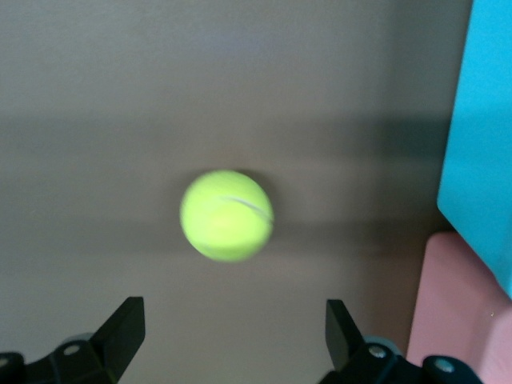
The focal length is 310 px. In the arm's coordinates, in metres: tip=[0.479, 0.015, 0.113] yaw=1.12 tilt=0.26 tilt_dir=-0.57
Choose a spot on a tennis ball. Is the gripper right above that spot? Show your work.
Tennis ball: pixel (228, 214)
Going straight down, the gripper lands at: (244, 244)
Offset right in the image ≈ -0.011 m
Offset up in the image ≈ 0.023 m
Image right, in the arm's axes = (cos(yaw), sin(yaw)) = (cos(1.12), sin(1.12)) = (0.436, 0.900)
Image up, in the arm's axes = (-sin(yaw), cos(yaw)) = (-0.900, 0.436)
Move = offset right · image right + offset up · image up = -0.011 · (0.436, 0.900) + 0.023 · (-0.900, 0.436) = (-0.025, 0.000) m
Target = tip + move = (0.479, 0.015) + (-0.025, 0.000) = (0.454, 0.015) m
Distance to move = √((-0.025)² + 0.000²) = 0.025 m
Lined up (within 0.02 m)? 0.025 ≥ 0.02, so no
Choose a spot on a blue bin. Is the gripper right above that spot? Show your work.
Blue bin: pixel (484, 144)
Going straight down, the gripper lands at: (244, 244)
Offset right in the image ≈ 0.152 m
Offset up in the image ≈ 0.072 m
Image right, in the arm's axes = (cos(yaw), sin(yaw)) = (cos(1.12), sin(1.12)) = (0.436, 0.900)
Image up, in the arm's axes = (-sin(yaw), cos(yaw)) = (-0.900, 0.436)
Move = offset right · image right + offset up · image up = 0.152 · (0.436, 0.900) + 0.072 · (-0.900, 0.436) = (0.001, 0.168) m
Target = tip + move = (0.479, 0.015) + (0.001, 0.168) = (0.480, 0.183) m
Distance to move = √(0.001² + 0.168²) = 0.168 m
Lined up (within 0.02 m)? 0.168 ≥ 0.02, so no
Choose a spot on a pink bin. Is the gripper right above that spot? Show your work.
Pink bin: pixel (456, 321)
Going straight down, the gripper lands at: (244, 244)
Offset right in the image ≈ 0.153 m
Offset up in the image ≈ -0.055 m
Image right, in the arm's axes = (cos(yaw), sin(yaw)) = (cos(1.12), sin(1.12)) = (0.436, 0.900)
Image up, in the arm's axes = (-sin(yaw), cos(yaw)) = (-0.900, 0.436)
Move = offset right · image right + offset up · image up = 0.153 · (0.436, 0.900) + (-0.055) · (-0.900, 0.436) = (0.116, 0.114) m
Target = tip + move = (0.479, 0.015) + (0.116, 0.114) = (0.595, 0.129) m
Distance to move = √(0.116² + 0.114²) = 0.163 m
Lined up (within 0.02 m)? 0.163 ≥ 0.02, so no
